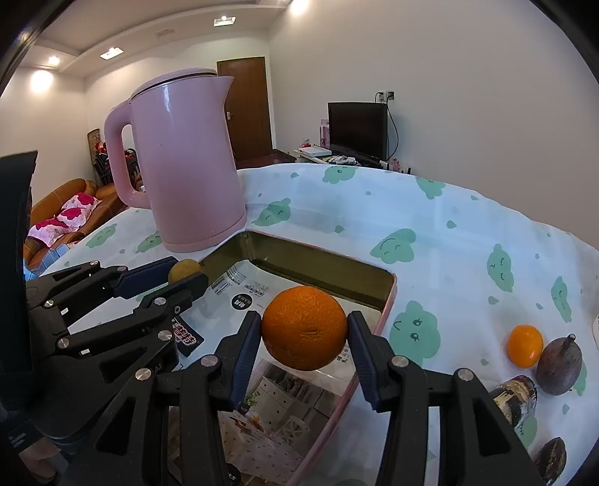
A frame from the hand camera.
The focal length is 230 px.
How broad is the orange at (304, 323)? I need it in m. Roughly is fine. 0.04 m.
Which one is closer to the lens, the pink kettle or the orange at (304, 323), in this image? The orange.
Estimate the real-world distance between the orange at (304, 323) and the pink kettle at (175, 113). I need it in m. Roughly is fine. 0.25 m.
